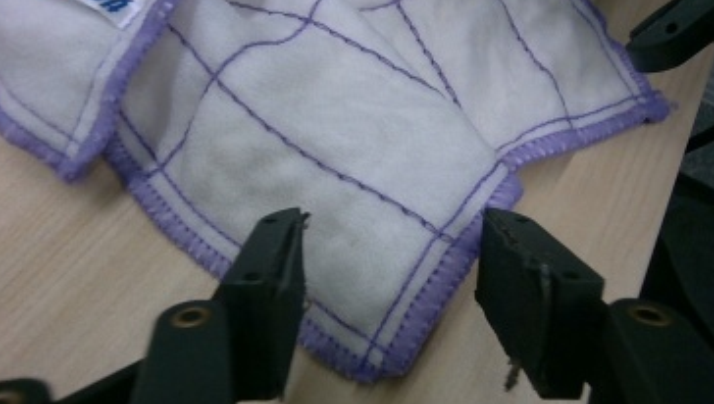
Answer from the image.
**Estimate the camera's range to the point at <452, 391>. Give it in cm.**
Depth: 11cm.

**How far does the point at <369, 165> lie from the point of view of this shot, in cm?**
12cm or so.

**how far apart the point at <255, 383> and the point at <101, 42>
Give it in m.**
That's roughly 0.11m.

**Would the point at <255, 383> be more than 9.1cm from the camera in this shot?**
No

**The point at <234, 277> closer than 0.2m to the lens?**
Yes

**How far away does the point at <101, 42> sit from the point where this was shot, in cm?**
It's roughly 13cm from the lens.

